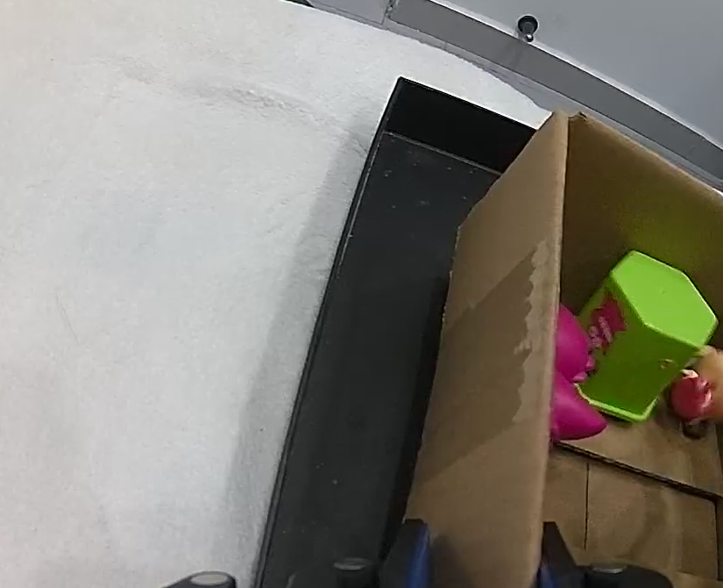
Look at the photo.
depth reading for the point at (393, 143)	34 cm
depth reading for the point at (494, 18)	132 cm
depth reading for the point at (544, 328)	16 cm
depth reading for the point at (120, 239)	26 cm
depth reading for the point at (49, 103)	29 cm
